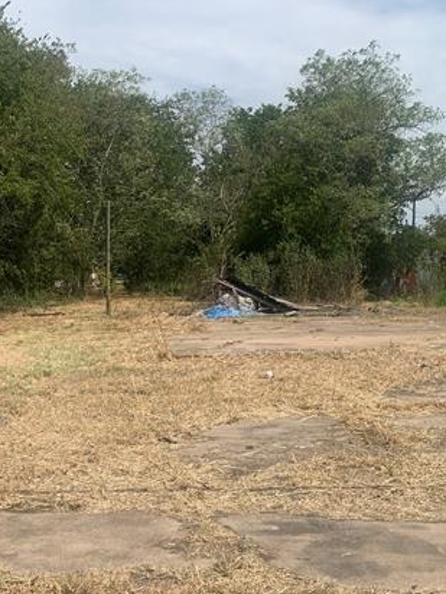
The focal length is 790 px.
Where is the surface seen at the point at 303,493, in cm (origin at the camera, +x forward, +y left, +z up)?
(439, -45, -109)

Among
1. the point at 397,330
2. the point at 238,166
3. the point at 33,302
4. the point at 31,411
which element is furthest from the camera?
the point at 238,166

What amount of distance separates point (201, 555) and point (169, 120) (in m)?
26.2

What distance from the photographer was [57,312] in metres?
19.5

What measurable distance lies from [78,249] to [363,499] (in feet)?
55.3

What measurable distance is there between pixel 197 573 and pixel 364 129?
2164 cm

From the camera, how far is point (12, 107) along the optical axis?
16231 mm

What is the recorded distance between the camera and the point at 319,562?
338 cm

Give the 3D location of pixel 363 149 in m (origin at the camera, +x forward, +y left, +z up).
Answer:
(23.17, -4.07, 4.29)

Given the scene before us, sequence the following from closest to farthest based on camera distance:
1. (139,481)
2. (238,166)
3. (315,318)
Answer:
(139,481), (315,318), (238,166)

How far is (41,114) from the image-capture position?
58.1 feet

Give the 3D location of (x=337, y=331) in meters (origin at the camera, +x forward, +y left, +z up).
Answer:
(14.79, -2.12, -0.65)

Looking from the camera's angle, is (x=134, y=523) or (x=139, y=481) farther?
(x=139, y=481)

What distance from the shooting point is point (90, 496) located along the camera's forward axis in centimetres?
434

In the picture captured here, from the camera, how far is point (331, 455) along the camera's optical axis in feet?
17.0

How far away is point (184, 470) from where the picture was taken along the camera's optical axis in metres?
4.90

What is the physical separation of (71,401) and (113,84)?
19461 mm

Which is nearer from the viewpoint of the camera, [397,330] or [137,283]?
[397,330]

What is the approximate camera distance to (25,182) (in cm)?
1592

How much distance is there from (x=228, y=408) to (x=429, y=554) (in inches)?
140

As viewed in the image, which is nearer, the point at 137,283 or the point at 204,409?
the point at 204,409

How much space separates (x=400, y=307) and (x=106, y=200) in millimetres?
9857

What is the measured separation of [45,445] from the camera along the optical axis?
553 cm
